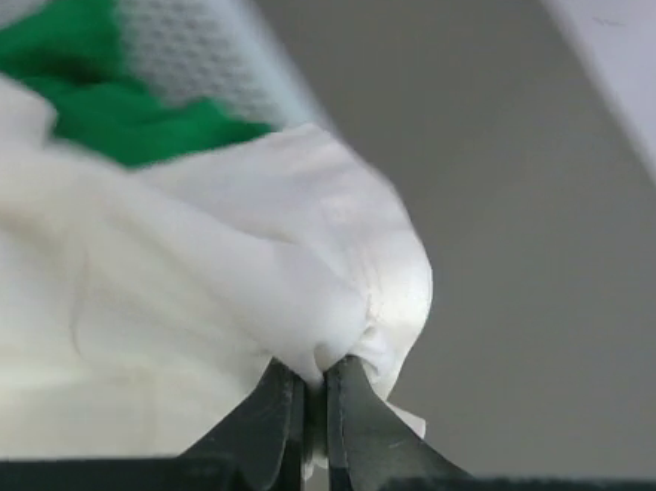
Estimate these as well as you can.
What is the Euclidean distance between the spot at pixel (525,73) and the spot at pixel (296,338)? Measure in inches. roughly 20.0 in
distance the spot at pixel (394,454) and the spot at pixel (351,393)
Measure in inches. roughly 1.1 in
Which one is more distant from the lens: the spot at pixel (387,457) or the spot at pixel (351,393)? the spot at pixel (351,393)
does the camera sit more than 40 in from the spot at pixel (249,5) nope
Distance of the spot at pixel (296,338) from the lens? Measure in inches. roughly 5.2 in
does the spot at pixel (551,432) sit closer to the lens than the spot at pixel (394,454) does nope
Give me the direct distance from the spot at pixel (249,5) to the spot at pixel (551,432). Measure in inches. roughly 17.9 in
